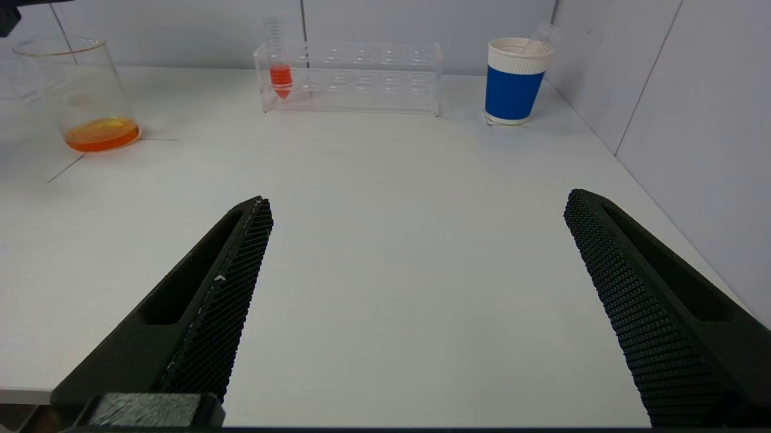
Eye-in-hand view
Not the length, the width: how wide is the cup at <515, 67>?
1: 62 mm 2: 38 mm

1

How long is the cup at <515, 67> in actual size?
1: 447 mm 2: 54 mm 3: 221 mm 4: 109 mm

4

